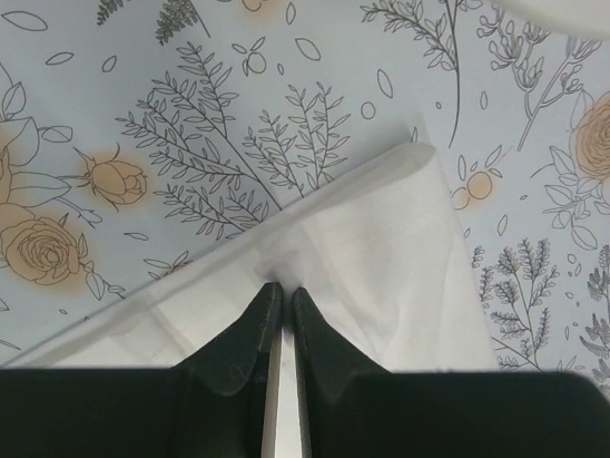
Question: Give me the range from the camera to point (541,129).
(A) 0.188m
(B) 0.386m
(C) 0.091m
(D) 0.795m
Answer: (A) 0.188m

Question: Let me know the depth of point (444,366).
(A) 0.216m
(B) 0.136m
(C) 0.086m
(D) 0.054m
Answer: (A) 0.216m

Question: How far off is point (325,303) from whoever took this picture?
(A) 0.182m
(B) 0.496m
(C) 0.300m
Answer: (A) 0.182m

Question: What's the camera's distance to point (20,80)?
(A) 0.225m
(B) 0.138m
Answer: (B) 0.138m

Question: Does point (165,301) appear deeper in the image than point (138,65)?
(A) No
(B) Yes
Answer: (B) Yes

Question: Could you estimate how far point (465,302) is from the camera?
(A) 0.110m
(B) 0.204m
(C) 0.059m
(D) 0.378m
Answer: (B) 0.204m

